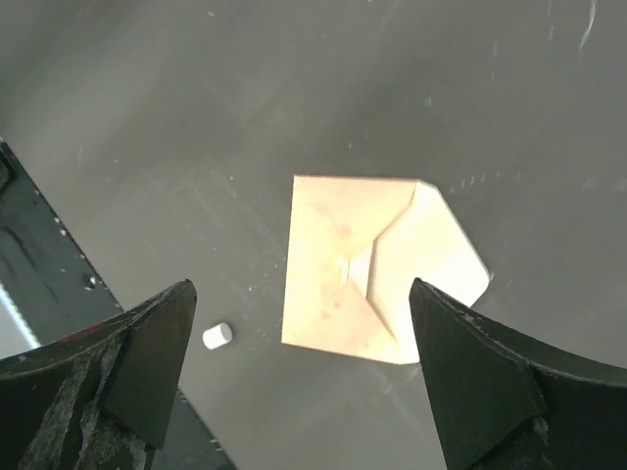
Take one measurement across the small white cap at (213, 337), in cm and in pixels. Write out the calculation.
Real size ≈ 2.9 cm
Edge pixels: (204, 343), (231, 329)
Size in pixels = √((231 - 204)² + (343 - 329)²) = 30 px
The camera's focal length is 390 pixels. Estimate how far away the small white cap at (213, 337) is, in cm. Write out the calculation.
Depth = focal length · real size / size in pixels = 390 · 2.9 / 30 = 37.7 cm
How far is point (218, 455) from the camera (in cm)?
39.2
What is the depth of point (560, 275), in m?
0.31
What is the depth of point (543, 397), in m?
0.07
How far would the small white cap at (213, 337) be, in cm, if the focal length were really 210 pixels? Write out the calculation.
Depth = focal length · real size / size in pixels = 210 · 2.9 / 30 = 20.3 cm
